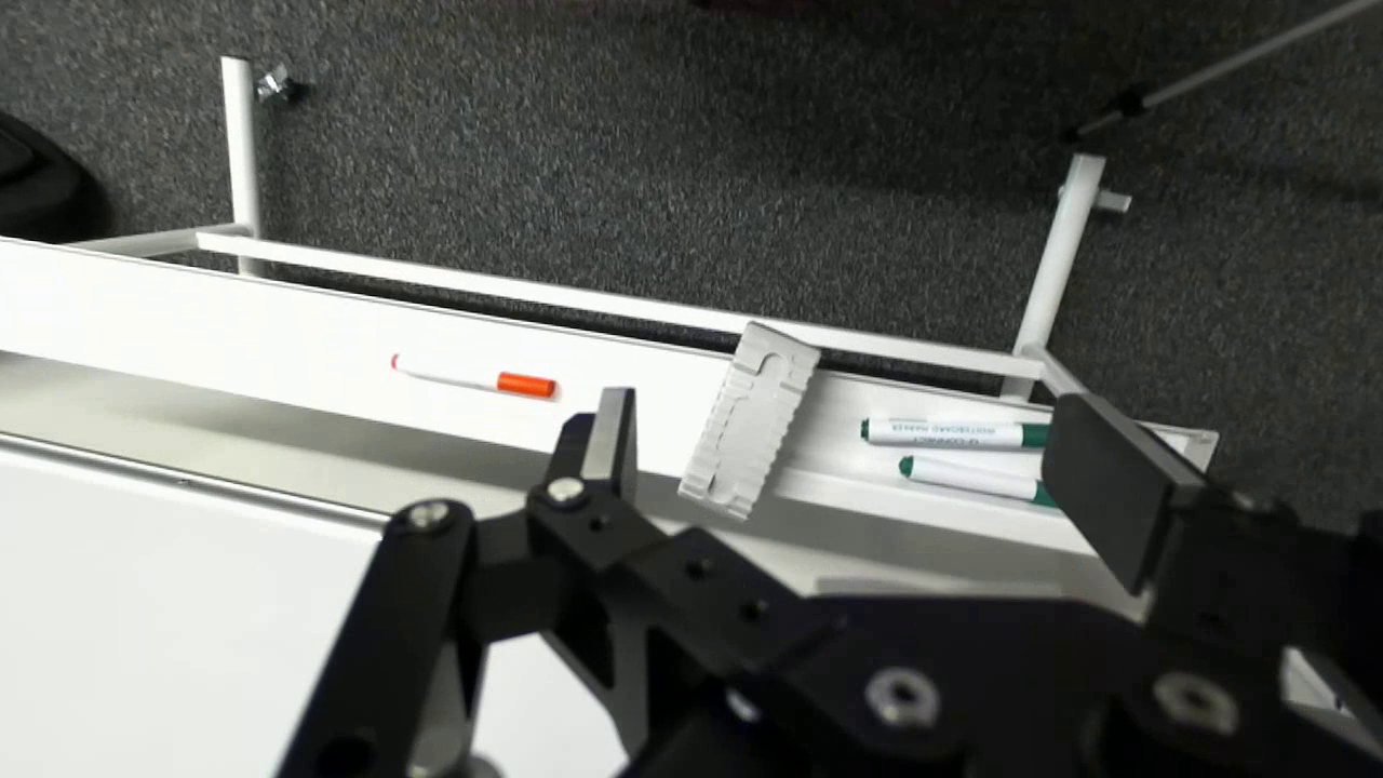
End to end, the grey whiteboard eraser spans about 13.0 centimetres.
The true width of the grey whiteboard eraser is 5.1 centimetres.
